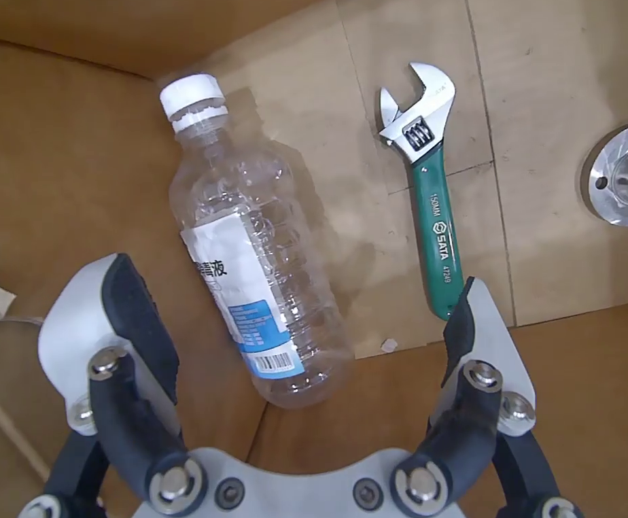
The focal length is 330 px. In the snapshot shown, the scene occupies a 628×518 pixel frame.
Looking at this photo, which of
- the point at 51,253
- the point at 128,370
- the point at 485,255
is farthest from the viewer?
the point at 485,255

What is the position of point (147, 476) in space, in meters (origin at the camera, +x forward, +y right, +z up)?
(0.058, -0.032, -0.041)

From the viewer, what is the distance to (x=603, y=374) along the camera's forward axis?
161 mm

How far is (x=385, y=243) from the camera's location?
211mm

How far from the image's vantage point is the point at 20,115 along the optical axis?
106mm

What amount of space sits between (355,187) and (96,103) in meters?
0.141

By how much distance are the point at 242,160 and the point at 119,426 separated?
12.6cm

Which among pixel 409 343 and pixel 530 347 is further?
pixel 409 343

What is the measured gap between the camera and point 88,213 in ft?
0.408

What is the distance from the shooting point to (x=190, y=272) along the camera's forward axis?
0.175m

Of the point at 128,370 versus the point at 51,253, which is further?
the point at 51,253

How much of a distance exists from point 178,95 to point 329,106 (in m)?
0.084

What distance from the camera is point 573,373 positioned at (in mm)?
169

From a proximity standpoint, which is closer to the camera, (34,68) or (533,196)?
(34,68)

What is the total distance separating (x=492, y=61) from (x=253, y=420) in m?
0.247

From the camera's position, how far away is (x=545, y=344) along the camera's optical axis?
19.5 centimetres

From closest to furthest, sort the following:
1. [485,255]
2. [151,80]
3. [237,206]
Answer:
1. [237,206]
2. [151,80]
3. [485,255]

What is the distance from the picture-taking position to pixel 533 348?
195 millimetres

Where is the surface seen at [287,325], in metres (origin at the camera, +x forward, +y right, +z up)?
(0.166, -0.014, -0.034)

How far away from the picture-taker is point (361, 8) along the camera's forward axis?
16.9 centimetres

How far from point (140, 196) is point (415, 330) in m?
0.188

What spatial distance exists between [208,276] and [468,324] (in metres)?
0.122

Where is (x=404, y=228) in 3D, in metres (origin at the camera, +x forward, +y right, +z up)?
(0.207, 0.057, 0.019)
